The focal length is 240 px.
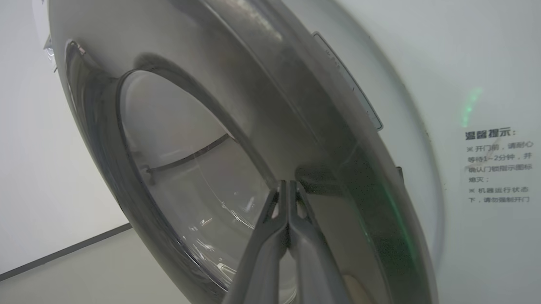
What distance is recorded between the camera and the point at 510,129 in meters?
0.093

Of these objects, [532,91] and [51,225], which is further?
[51,225]

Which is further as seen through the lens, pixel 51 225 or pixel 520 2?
pixel 51 225

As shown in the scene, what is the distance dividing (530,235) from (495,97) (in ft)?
0.237

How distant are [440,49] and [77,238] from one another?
1.822 meters

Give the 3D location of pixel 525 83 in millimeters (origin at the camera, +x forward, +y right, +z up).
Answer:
(85, 101, 27)

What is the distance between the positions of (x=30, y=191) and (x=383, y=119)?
1.757 metres

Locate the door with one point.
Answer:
(212, 120)

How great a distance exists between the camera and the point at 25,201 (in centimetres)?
124.4

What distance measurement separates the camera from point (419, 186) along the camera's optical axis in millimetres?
135

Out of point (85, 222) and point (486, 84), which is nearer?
point (486, 84)

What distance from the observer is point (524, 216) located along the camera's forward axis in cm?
10.2

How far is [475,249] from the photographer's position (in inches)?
4.78

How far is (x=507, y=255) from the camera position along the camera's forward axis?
113 mm

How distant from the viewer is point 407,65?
106 millimetres

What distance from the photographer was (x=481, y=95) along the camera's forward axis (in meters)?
0.094

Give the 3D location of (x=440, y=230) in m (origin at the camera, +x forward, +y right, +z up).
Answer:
(0.132, 0.099, -0.046)

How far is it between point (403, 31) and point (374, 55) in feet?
0.052

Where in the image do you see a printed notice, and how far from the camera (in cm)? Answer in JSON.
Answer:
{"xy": [498, 165], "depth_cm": 10.1}
